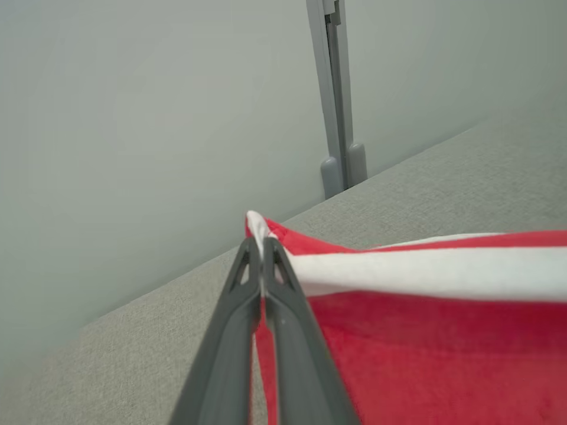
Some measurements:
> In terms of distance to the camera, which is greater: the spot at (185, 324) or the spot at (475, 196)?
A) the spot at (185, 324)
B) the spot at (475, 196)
B)
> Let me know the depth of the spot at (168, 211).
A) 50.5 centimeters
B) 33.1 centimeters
A)
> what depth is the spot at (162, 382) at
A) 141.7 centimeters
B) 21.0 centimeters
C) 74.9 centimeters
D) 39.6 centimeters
B)
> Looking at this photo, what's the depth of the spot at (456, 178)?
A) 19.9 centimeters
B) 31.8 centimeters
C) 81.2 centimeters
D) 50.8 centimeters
B)
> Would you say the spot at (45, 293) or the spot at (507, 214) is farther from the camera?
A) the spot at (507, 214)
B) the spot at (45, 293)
B)
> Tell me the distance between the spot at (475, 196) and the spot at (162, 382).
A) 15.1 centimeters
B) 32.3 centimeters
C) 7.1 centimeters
B)
